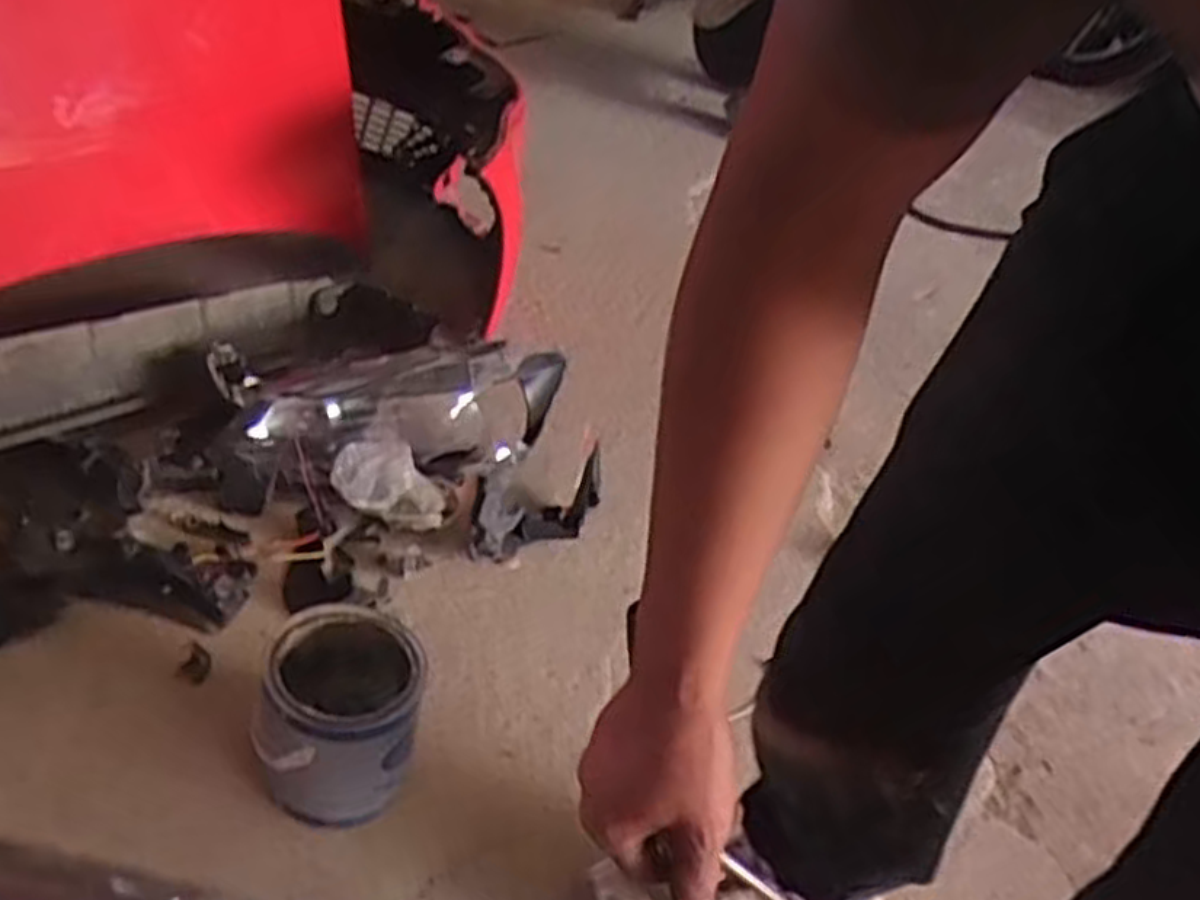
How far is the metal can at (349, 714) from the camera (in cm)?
104.8
